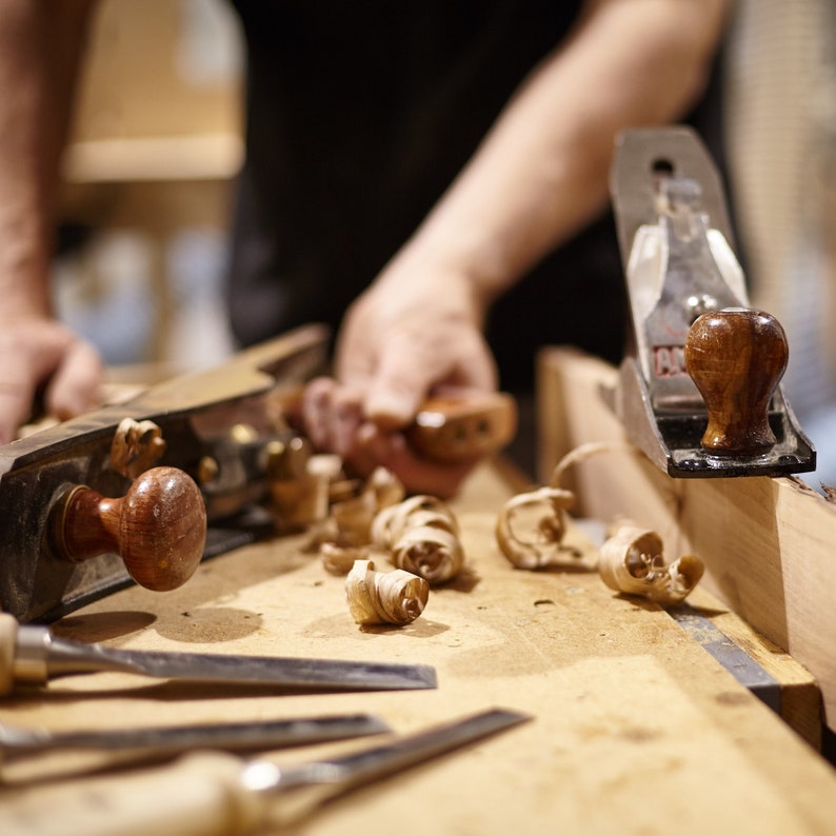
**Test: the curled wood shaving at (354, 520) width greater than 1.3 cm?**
yes

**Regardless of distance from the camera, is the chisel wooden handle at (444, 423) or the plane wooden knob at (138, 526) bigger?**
chisel wooden handle

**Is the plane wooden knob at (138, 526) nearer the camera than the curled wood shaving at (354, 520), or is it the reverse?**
plane wooden knob

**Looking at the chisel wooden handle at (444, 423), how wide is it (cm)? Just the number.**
3.5

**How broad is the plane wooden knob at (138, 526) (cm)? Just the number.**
4.1

